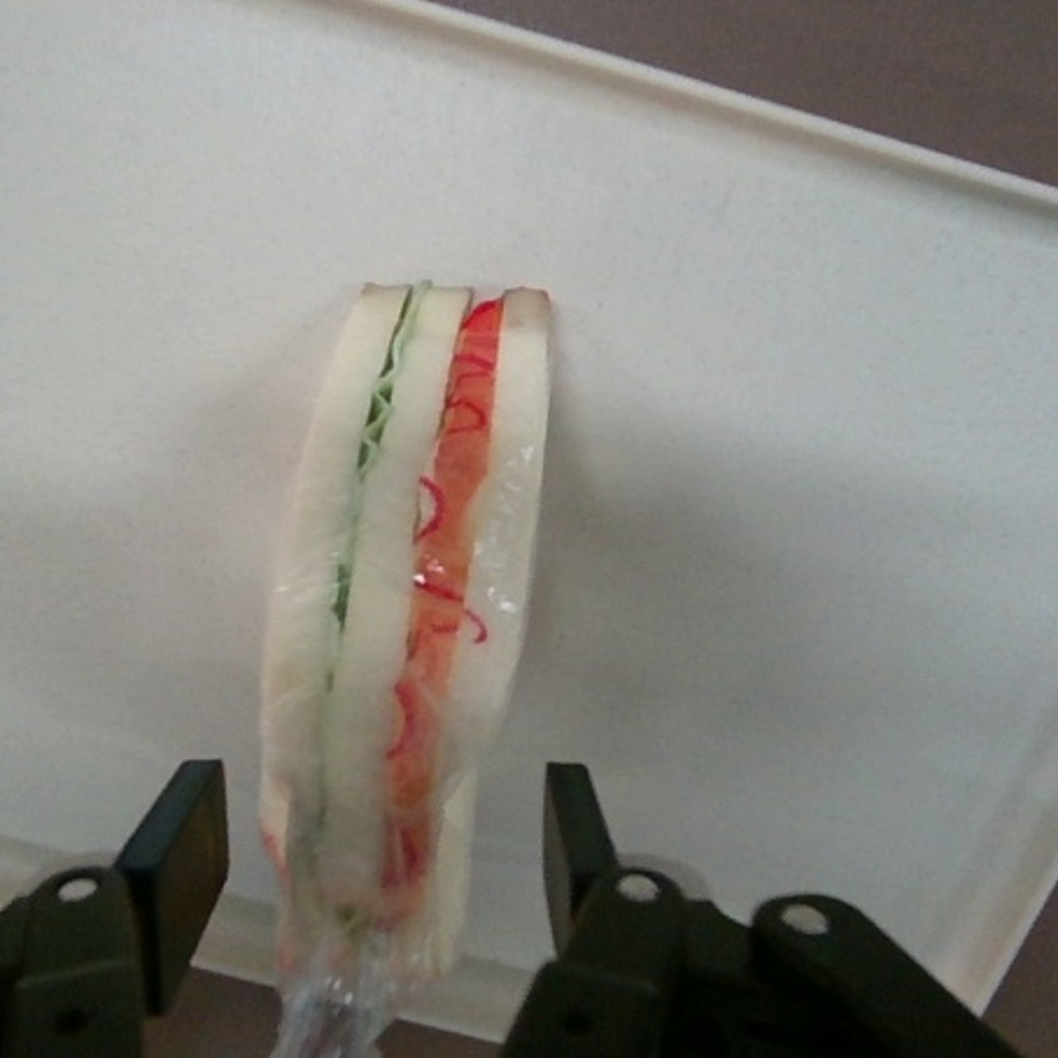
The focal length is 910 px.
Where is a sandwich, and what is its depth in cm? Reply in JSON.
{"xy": [406, 595], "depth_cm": 15.7}
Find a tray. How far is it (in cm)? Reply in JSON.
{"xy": [10, 406], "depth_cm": 23.3}
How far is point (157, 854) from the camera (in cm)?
12.4
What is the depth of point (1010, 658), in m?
0.24
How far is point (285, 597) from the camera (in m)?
0.16
